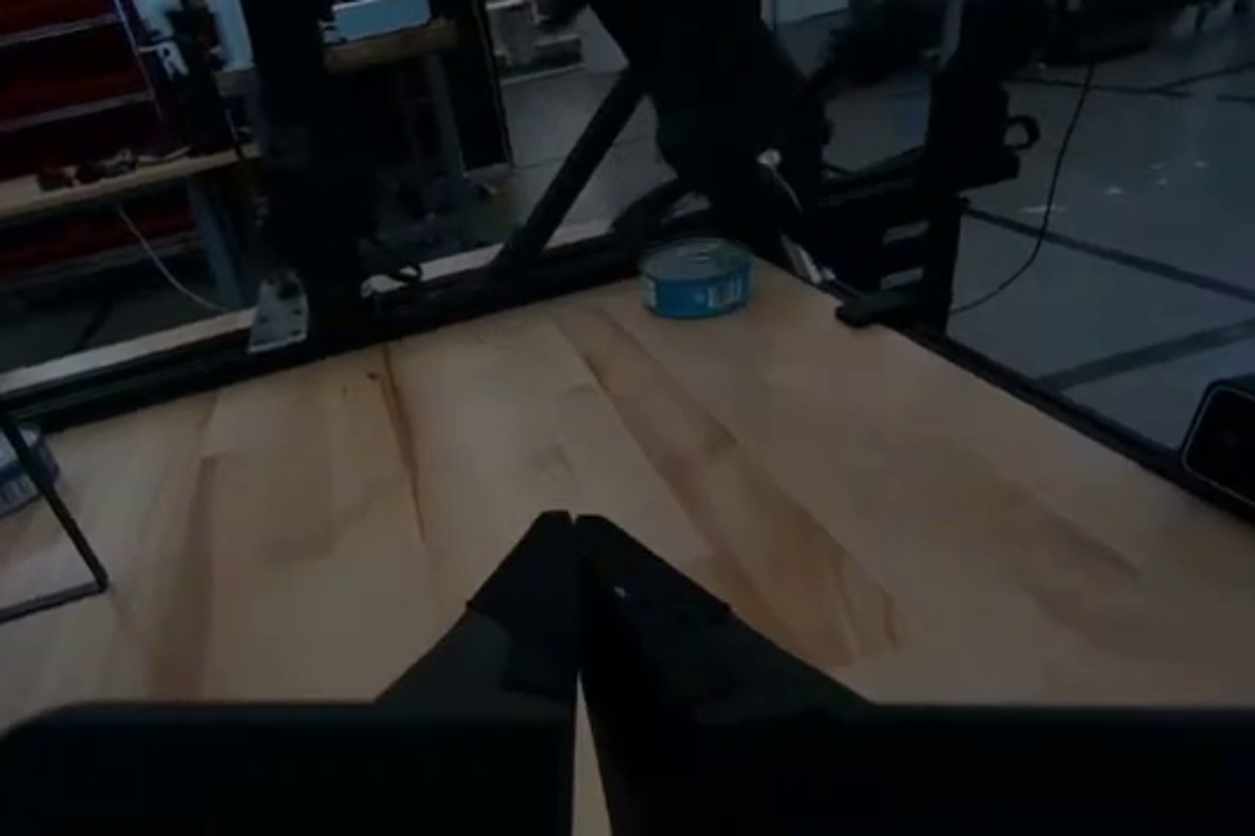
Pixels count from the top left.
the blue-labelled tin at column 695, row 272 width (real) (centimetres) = 8
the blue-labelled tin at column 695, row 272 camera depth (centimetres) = 57
